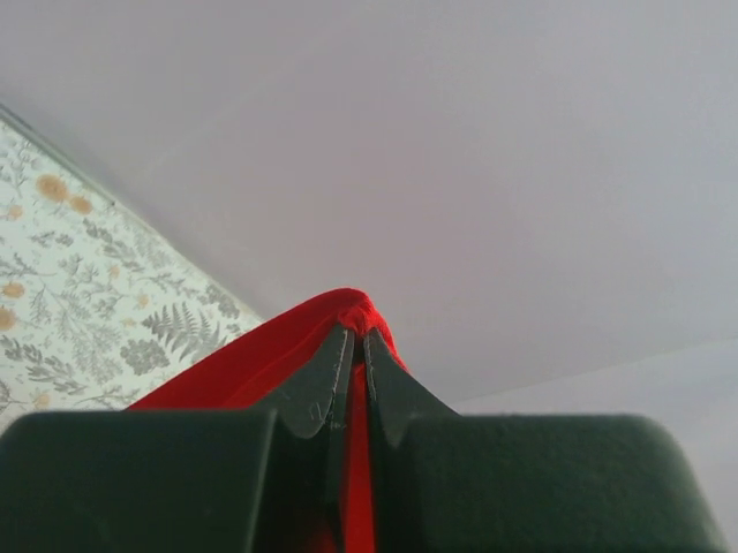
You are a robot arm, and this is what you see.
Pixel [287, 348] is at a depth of 16 centimetres.
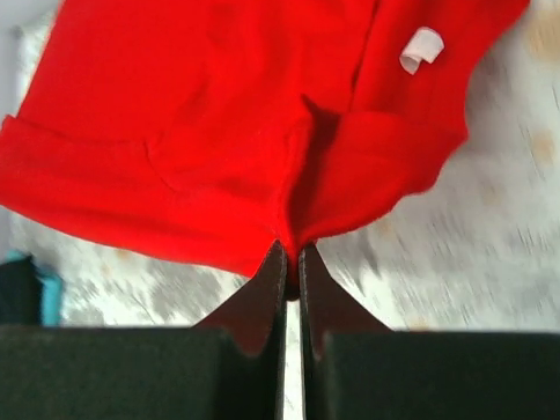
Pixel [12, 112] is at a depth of 88 centimetres.
